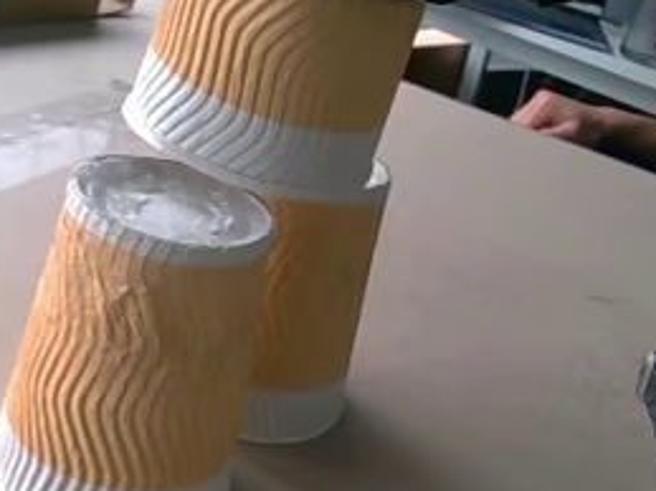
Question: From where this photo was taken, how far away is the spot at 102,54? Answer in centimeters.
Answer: 63.7 cm

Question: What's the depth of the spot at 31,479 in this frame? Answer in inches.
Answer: 9.4 in

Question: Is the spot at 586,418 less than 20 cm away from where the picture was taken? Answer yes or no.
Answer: no

